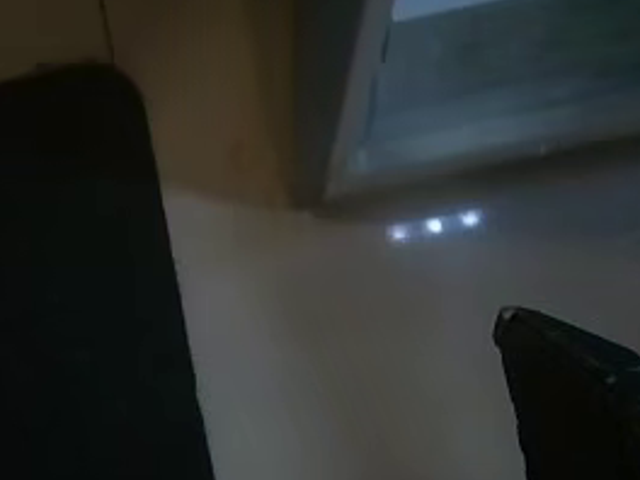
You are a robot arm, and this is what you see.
Which one is deeper in the image, the spot at (442, 163) or the spot at (527, 352)?
The spot at (442, 163)
At what distance from the camera does the spot at (267, 54) appear? Round it.
0.72 m
The spot at (529, 103) — depth? Round it.
0.60 m
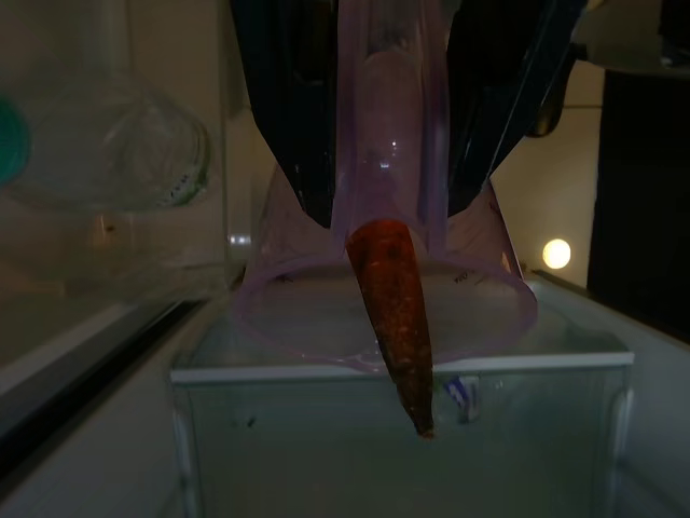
Which one is deeper in the image, the spot at (191, 422) or the spot at (328, 150)?
The spot at (191, 422)
At what distance from the camera does the spot at (85, 413) appear? Round it.
0.29 m
The spot at (164, 477) — depth? Round it.
0.40 m
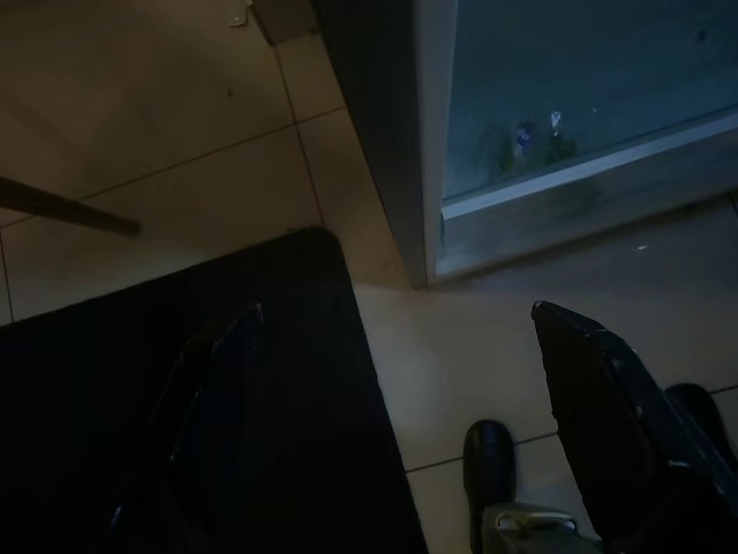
Which one is deeper in the image, the spot at (355, 246) or the spot at (60, 46)?
The spot at (60, 46)
At what distance from the camera does the spot at (385, 353) appear? Round it.
0.68 m
The spot at (292, 35) — depth? Round it.
0.80 m
